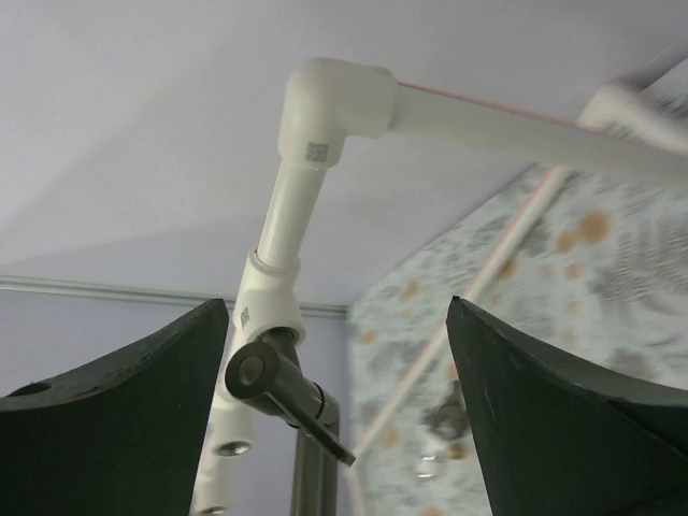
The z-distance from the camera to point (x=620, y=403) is sixty millimetres.
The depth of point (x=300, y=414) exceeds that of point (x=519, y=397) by one hundred nineteen millimetres.
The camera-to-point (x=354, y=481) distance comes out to nine hundred seventy-one millimetres.
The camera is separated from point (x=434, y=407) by seven hundred twenty-eight millimetres.
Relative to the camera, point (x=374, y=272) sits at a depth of nine hundred sixty millimetres.
